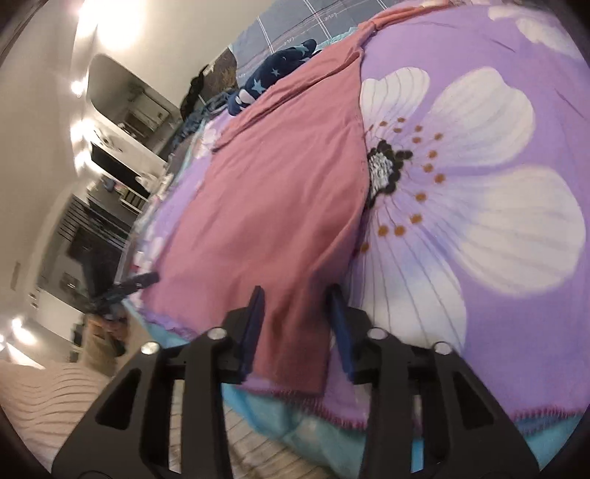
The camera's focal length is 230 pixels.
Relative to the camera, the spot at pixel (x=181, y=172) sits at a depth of 93 centimetres.
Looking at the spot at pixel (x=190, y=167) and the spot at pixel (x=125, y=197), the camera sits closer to the spot at pixel (x=190, y=167).
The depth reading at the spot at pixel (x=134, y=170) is 295 centimetres.
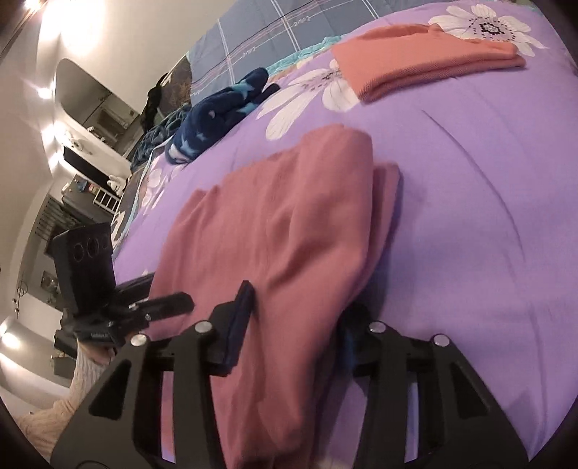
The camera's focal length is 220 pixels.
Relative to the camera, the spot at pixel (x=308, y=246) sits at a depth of 10 centimetres.
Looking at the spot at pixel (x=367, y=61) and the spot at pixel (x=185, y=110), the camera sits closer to the spot at pixel (x=367, y=61).
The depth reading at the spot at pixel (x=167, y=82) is 101 centimetres.
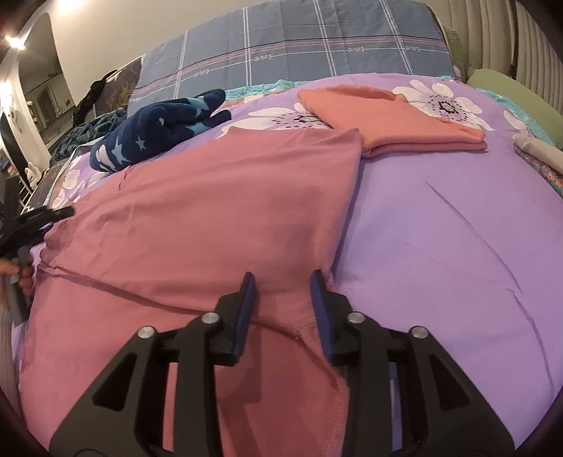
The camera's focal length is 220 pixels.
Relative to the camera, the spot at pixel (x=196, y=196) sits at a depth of 17 centimetres.
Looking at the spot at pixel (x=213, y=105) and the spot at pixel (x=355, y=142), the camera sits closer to the spot at pixel (x=355, y=142).
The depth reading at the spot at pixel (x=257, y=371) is 8 centimetres.
